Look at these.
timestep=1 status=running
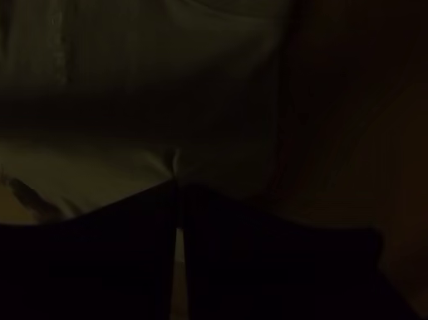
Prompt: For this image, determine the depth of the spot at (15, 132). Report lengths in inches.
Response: 7 inches

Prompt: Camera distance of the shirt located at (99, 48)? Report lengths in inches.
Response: 7 inches

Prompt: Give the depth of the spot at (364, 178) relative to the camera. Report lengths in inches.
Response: 7 inches

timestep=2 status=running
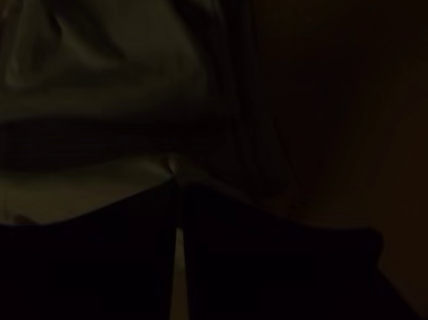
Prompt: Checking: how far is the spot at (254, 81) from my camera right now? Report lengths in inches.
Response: 7 inches

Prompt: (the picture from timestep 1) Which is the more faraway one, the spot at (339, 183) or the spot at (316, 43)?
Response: the spot at (339, 183)

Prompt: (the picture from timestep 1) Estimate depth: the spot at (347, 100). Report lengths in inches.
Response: 7 inches

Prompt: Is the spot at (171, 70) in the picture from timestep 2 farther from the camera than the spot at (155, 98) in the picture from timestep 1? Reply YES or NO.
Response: NO

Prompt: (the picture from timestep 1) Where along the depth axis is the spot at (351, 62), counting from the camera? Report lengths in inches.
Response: 6 inches

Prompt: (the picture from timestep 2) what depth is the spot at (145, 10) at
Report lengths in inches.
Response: 6 inches

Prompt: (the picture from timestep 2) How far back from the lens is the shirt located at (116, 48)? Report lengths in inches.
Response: 7 inches

